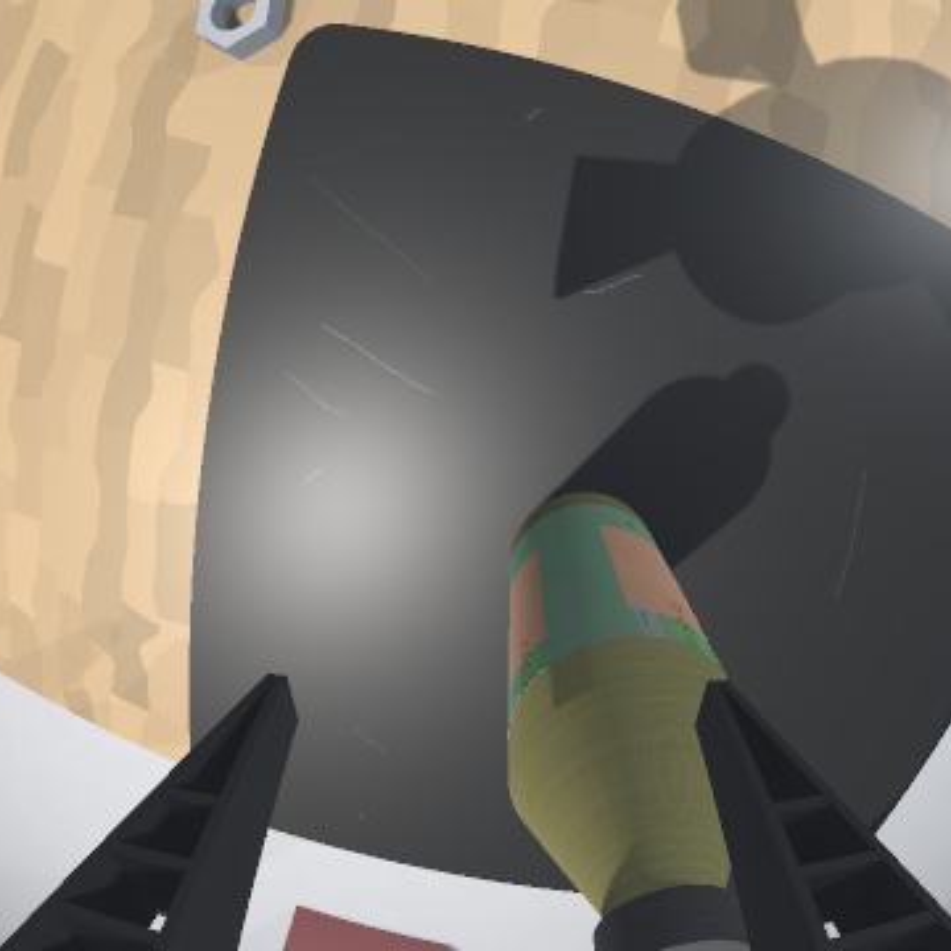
From the end effector fingertips to the bottle at pixel (616, 727) it is 4.3 centimeters.
With respect to the fingers, the spot at (828, 410) is located on the right.
The forward distance from the fingertips along the gripper's pointing direction to the nut at pixel (244, 38) is 17.6 centimeters.
The side offset from the fingertips to the nut at pixel (244, 38) works out to 10.1 centimeters left.
In the photo, the spot at (83, 484) is found to the left of the gripper.
The estimated depth of the spot at (83, 484) from the camera is 26.2 centimeters.
To line up on the nut at pixel (244, 38), the camera view shows the gripper should go up.
